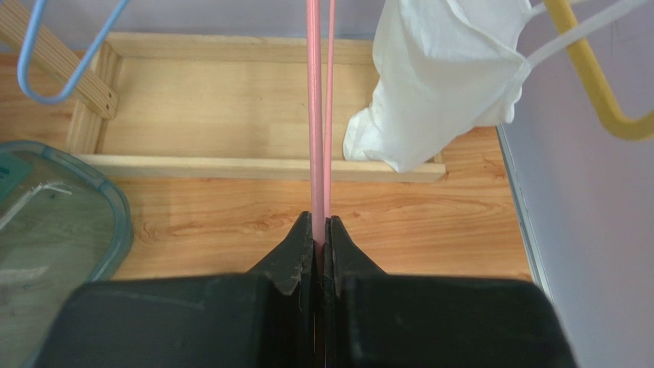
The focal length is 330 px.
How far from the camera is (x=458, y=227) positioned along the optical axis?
0.522 m

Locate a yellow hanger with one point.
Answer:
(590, 77)

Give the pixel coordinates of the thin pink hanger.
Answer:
[313,115]

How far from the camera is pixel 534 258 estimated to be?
514 mm

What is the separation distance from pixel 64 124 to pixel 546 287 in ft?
2.728

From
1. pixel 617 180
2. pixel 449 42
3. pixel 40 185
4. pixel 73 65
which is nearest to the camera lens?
pixel 449 42

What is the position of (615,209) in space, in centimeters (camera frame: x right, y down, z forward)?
(37.2, 3.4, 41.3)

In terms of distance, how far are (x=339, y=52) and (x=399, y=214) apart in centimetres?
30.1

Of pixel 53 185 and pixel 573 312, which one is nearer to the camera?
pixel 573 312

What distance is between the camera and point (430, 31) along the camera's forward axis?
1.084 feet

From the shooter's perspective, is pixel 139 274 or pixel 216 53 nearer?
pixel 139 274

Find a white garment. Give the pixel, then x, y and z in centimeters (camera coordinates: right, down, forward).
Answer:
(445, 85), at (12.7, -10.1, 33.9)

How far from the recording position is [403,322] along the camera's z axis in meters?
0.032

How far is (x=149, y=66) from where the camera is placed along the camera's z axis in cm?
58.5

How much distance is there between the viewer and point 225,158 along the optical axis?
0.488 metres

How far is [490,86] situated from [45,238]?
623 millimetres

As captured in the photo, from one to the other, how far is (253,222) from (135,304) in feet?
1.609

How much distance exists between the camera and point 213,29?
594mm

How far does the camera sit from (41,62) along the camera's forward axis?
404mm

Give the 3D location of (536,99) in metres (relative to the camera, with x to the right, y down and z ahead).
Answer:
(0.348, -0.135, 0.530)
